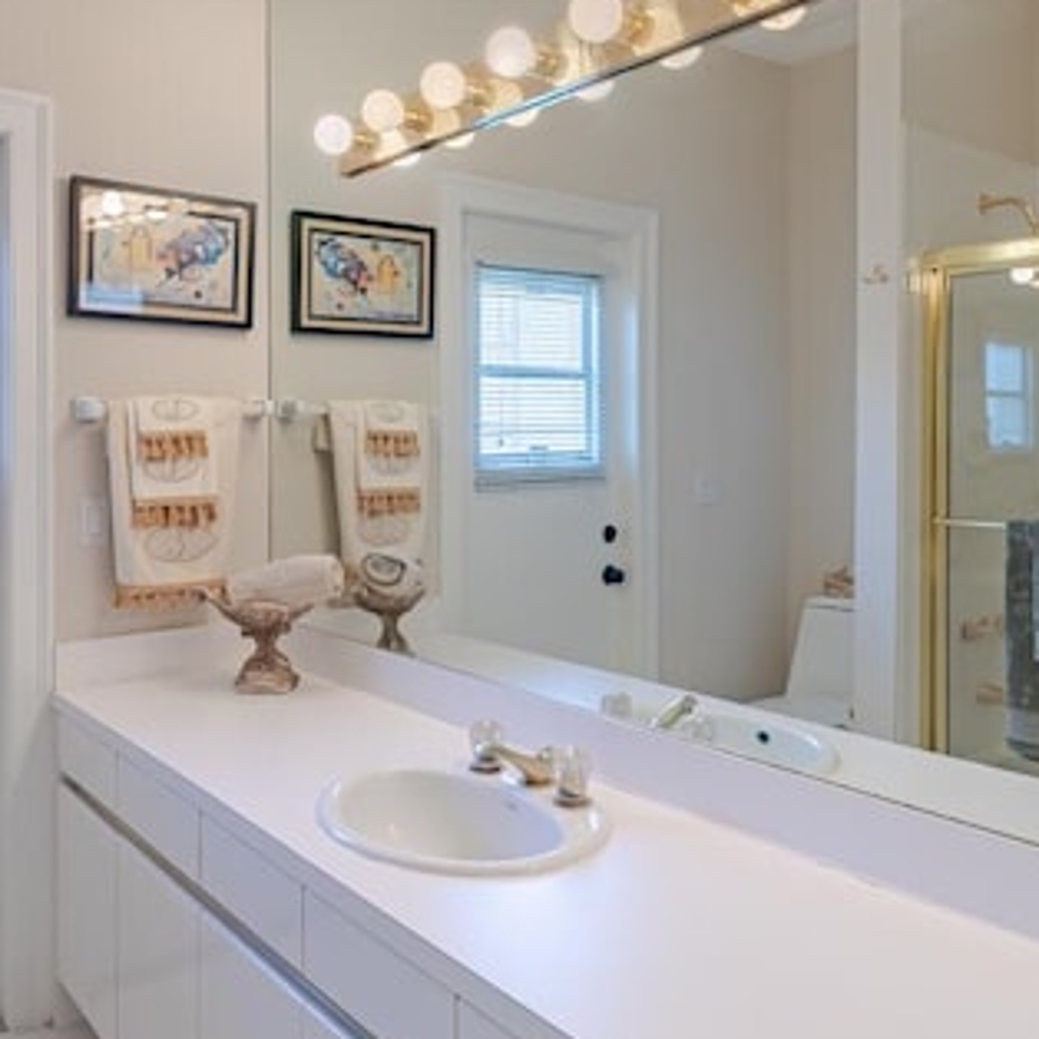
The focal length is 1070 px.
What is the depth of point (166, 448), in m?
2.465
